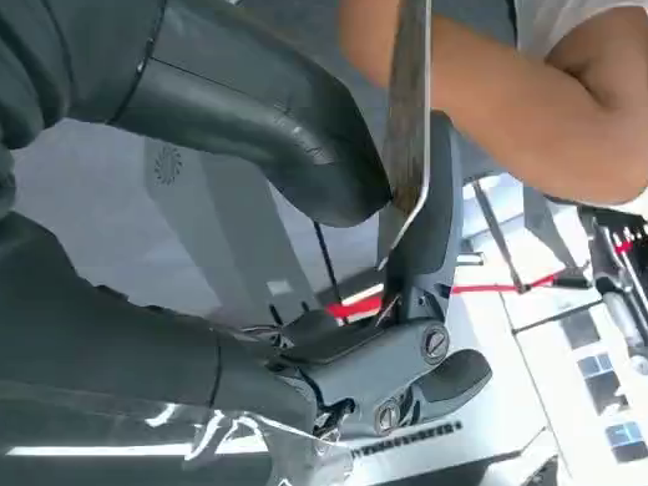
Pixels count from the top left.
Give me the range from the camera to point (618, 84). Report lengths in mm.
Approximately 527 mm.
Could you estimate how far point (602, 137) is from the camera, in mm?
512 mm or so.
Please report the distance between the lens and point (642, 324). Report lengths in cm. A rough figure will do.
162 cm.
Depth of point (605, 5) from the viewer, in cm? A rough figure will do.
About 54 cm from the camera.
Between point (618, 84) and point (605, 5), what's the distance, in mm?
I'd say 92 mm.
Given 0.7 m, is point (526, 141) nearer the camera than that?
Yes.
